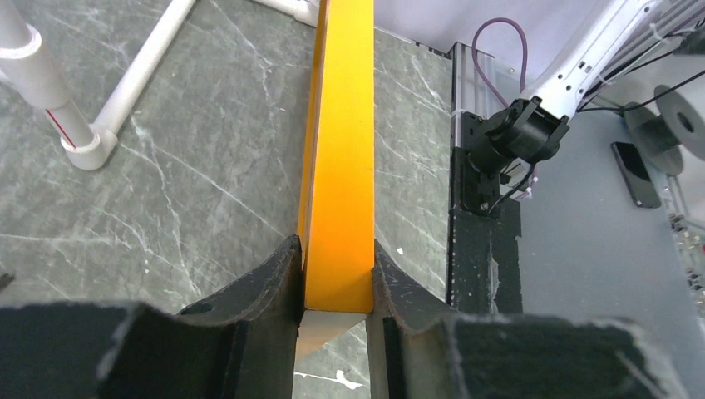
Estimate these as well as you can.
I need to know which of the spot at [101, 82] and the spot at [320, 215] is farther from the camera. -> The spot at [101, 82], I'd say.
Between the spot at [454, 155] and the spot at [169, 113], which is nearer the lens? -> The spot at [169, 113] is closer to the camera.
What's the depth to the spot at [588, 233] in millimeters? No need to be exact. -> The spot at [588, 233] sits about 628 mm away.
